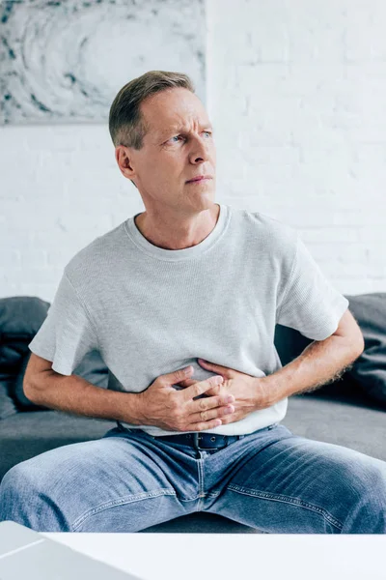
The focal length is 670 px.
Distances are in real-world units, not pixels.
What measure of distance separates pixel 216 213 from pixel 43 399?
58cm

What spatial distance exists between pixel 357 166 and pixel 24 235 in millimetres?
1325

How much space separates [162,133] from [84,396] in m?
0.60

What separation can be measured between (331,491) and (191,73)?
70.2 inches

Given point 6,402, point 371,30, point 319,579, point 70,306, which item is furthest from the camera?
point 371,30

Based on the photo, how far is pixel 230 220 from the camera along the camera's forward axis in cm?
152

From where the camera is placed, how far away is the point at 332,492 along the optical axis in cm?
121

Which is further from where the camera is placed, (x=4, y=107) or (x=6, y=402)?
(x=4, y=107)

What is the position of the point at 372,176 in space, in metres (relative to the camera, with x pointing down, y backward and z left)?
(-0.43, -2.54, -0.68)

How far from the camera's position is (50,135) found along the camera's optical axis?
2604 mm

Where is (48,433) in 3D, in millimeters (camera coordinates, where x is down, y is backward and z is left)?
(396, -1838, 398)

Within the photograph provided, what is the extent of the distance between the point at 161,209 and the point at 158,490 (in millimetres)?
605

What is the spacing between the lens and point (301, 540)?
0.83 m

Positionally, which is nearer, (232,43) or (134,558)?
(134,558)

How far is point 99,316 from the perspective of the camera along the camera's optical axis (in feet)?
4.85

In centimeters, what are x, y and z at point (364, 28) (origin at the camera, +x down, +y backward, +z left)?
(-98, -249, -64)

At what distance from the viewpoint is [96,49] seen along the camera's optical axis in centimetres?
254

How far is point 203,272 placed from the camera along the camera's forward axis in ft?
4.78

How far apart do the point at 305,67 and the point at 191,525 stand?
1782 millimetres

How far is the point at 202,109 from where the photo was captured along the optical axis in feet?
4.84

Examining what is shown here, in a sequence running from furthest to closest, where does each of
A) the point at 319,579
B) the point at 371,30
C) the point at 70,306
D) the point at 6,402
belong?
the point at 371,30 → the point at 6,402 → the point at 70,306 → the point at 319,579

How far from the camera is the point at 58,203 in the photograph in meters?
2.62
